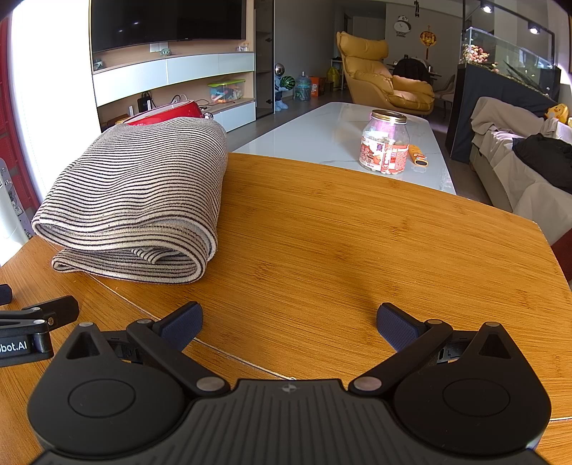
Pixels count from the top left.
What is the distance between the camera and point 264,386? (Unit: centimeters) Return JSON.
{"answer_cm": 5.5}
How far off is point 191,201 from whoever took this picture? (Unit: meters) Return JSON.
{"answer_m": 0.171}
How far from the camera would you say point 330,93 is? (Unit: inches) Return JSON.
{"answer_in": 175.4}
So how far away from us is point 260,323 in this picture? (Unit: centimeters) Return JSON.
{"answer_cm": 15.2}
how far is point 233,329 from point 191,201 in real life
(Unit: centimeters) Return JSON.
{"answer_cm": 8.9}
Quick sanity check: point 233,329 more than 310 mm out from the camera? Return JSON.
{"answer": false}
